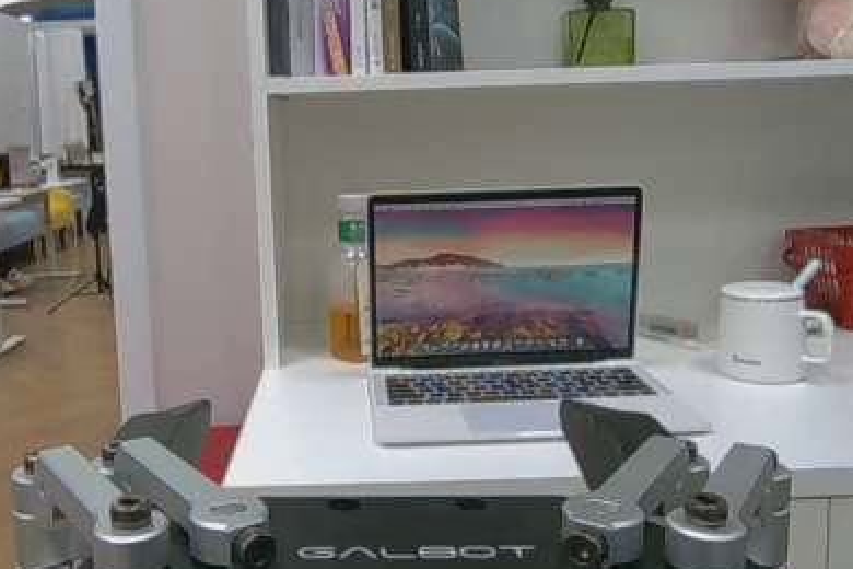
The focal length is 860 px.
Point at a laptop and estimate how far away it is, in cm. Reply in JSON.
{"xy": [504, 294], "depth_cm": 94.8}
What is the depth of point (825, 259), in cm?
110.3
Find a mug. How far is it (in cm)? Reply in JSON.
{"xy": [766, 320], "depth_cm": 89.6}
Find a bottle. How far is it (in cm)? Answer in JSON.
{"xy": [348, 298], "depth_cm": 103.3}
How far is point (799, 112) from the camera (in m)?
1.23
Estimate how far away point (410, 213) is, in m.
0.92
